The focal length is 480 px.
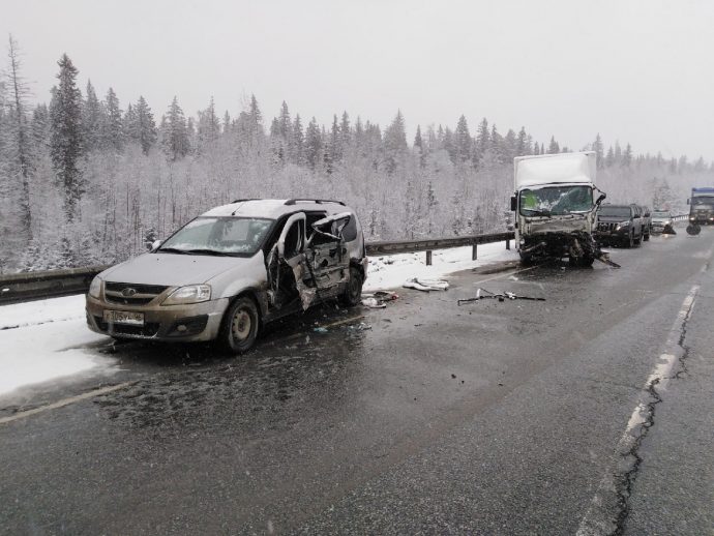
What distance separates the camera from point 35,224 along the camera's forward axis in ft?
141

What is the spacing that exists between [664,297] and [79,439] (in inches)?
431

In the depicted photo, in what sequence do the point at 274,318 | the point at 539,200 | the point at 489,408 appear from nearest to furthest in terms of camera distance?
the point at 489,408, the point at 274,318, the point at 539,200

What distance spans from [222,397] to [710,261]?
19445 millimetres

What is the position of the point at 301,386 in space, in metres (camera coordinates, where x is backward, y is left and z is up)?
(-5.05, 0.58, -1.24)

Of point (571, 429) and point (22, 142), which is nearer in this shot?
point (571, 429)

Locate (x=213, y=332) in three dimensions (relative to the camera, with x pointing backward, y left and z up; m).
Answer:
(-5.79, 1.72, -0.77)

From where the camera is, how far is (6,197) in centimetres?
3966

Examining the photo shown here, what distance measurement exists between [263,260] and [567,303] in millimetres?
6331

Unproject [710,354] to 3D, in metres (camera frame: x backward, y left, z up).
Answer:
(-6.22, -4.55, -1.11)

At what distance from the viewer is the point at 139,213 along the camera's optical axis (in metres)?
56.3

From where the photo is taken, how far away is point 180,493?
306cm

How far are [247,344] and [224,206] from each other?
2.88m

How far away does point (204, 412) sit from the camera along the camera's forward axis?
14.3ft

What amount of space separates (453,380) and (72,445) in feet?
11.7

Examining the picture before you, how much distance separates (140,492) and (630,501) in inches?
121

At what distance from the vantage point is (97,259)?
4422 cm

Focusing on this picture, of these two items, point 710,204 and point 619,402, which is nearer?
point 619,402

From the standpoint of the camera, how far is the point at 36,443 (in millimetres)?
3723

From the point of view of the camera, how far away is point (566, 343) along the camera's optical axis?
6758 mm

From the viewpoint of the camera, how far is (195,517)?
2.80m

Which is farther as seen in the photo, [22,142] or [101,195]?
[101,195]

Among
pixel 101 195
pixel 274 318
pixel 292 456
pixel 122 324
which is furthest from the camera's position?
pixel 101 195
